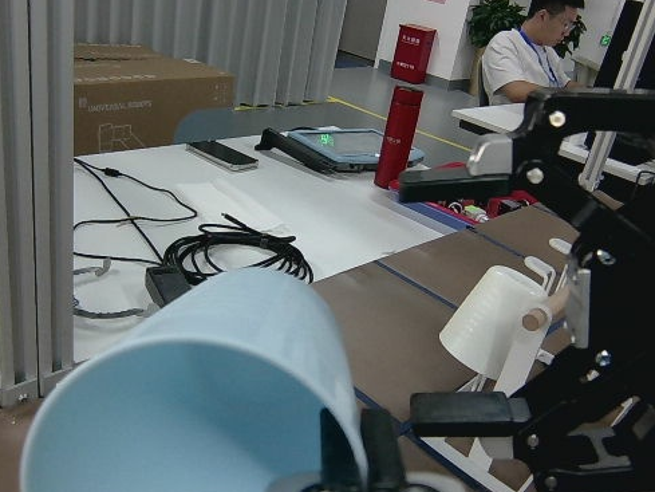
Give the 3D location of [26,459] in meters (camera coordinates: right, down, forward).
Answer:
(-0.069, 0.049, 0.142)

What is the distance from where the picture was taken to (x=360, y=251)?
1.086m

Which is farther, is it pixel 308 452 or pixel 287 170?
pixel 287 170

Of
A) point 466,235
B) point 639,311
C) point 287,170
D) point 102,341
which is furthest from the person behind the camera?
point 287,170

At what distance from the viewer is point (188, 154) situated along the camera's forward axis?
1355mm

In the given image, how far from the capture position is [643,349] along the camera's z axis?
0.697 feet

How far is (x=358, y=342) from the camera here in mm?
707

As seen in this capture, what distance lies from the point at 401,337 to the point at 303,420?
0.539 meters

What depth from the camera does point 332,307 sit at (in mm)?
761

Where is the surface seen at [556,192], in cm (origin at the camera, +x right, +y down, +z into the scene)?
(7.3, -1.7, 19.9)

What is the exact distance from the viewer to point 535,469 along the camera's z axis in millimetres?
233

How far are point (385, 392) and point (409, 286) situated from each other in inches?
9.07

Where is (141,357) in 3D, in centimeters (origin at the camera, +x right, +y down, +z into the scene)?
(-5.2, 3.1, 17.4)

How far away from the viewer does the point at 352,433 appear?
134 millimetres

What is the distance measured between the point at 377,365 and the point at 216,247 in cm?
41.3

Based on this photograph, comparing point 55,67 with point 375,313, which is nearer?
point 55,67

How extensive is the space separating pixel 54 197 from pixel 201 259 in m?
0.477

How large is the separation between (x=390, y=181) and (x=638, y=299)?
1168mm

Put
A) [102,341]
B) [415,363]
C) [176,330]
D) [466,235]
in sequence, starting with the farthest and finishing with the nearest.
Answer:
1. [466,235]
2. [102,341]
3. [415,363]
4. [176,330]

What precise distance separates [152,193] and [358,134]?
641 mm

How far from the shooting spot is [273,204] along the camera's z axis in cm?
119.6

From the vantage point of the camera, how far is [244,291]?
178 mm

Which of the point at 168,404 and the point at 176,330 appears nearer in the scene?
the point at 176,330
